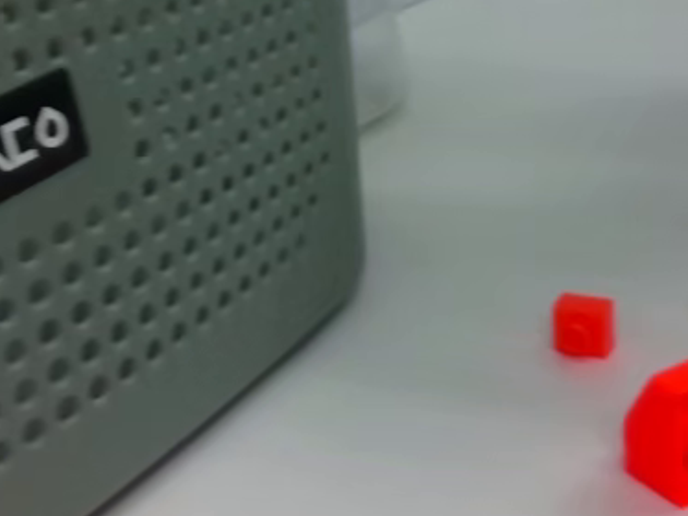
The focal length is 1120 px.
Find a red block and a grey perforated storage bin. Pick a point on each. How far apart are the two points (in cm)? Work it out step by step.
Red block: at (677, 421), depth ≈ 25.9 cm
Grey perforated storage bin: at (34, 196), depth ≈ 25.0 cm
Offset across the image ≈ 15.4 cm
Depth offset = 25.9 − 25.0 = 0.9 cm
Straight-line distance = √(offset across the image² + depth offset²) = √(15.4² + 0.9²) = 15.4 cm
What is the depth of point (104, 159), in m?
0.27
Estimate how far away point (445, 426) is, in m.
0.31
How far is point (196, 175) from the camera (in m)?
0.30
